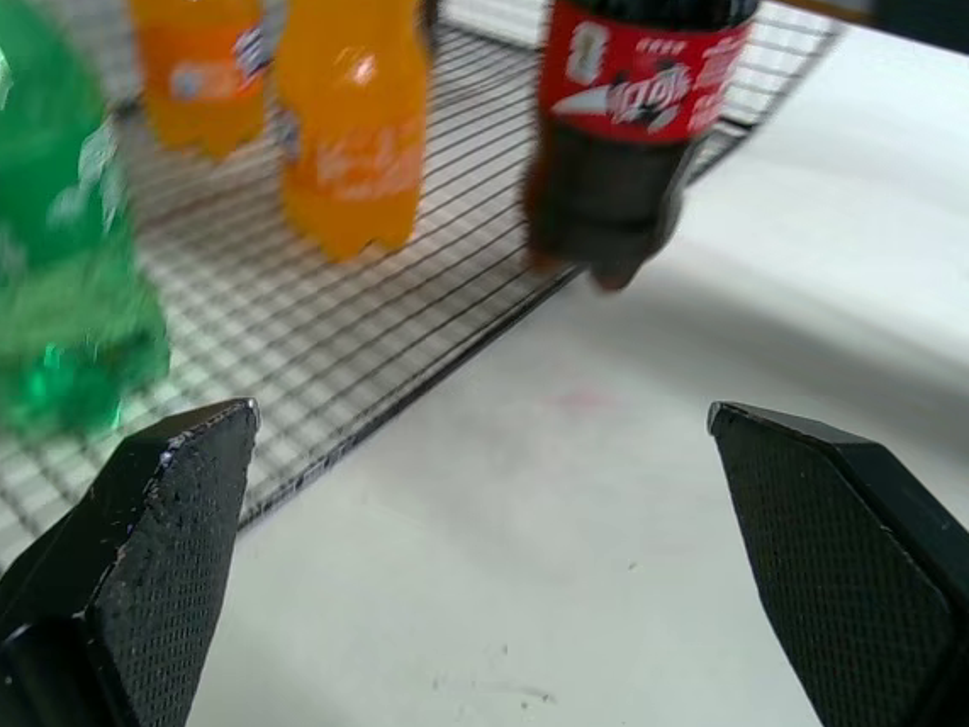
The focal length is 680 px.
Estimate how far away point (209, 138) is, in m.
0.33
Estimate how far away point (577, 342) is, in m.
0.26
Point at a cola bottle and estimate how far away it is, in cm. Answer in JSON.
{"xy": [647, 38], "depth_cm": 17.8}
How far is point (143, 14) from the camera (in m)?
0.29
